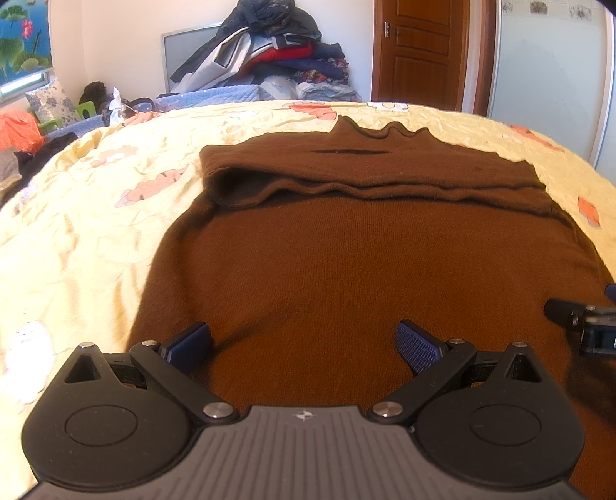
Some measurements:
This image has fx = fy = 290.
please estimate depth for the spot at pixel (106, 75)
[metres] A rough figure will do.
1.79
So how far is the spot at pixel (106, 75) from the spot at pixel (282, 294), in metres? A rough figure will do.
2.98
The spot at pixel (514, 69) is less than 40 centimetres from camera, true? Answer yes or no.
No
